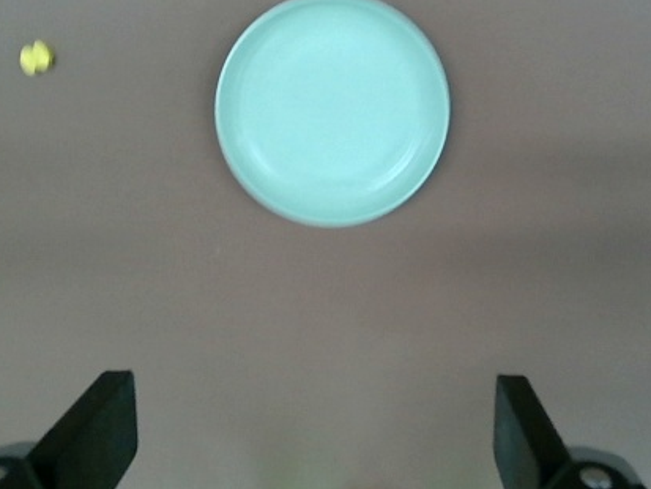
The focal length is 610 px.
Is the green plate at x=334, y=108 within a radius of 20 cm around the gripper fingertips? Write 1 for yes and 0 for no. 0
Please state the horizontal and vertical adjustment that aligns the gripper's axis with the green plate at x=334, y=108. 0.9 cm to the left, 6.7 cm up
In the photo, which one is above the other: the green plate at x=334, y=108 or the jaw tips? the green plate at x=334, y=108
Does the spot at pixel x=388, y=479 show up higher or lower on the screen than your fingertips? lower
